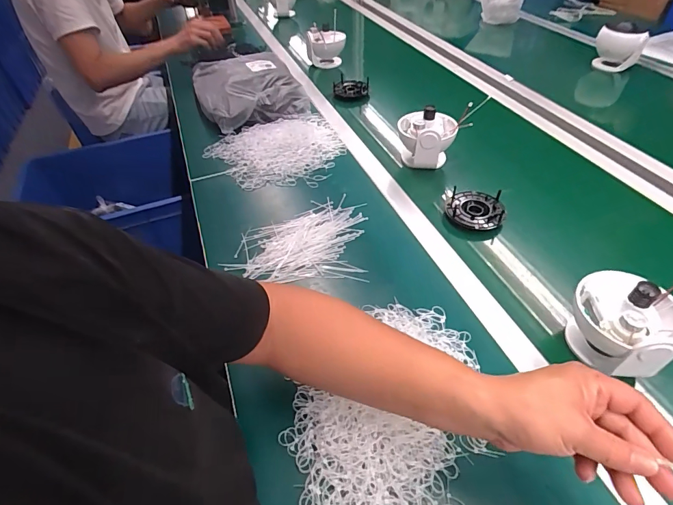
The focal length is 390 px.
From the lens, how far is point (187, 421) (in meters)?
0.286

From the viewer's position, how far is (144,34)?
161.6 centimetres

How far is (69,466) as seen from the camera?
0.632ft

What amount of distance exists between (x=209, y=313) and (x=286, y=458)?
0.203 m

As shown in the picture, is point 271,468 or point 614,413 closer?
point 614,413

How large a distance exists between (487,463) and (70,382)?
1.477ft

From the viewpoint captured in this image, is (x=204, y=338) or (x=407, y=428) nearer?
(x=204, y=338)

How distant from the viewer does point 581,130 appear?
0.885 meters

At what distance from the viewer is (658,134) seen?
1463 mm

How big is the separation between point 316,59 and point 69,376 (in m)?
1.176

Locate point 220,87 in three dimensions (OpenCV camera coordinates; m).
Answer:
(-0.268, -0.381, 0.895)

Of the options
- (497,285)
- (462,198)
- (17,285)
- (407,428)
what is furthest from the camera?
(462,198)

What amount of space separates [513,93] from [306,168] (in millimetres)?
645

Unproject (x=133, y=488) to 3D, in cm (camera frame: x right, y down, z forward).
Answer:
(-11.6, 13.5, 22.0)

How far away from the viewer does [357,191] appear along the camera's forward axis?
2.432 ft

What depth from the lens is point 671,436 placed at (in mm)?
283

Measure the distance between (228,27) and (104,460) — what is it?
55.94 inches

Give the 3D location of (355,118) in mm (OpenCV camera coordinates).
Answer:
(52, -356, 1024)

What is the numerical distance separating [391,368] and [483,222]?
41.0cm

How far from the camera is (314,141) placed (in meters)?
0.854

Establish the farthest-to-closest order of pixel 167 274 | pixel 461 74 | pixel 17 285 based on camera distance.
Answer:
pixel 461 74
pixel 167 274
pixel 17 285

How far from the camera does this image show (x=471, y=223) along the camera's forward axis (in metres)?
0.665
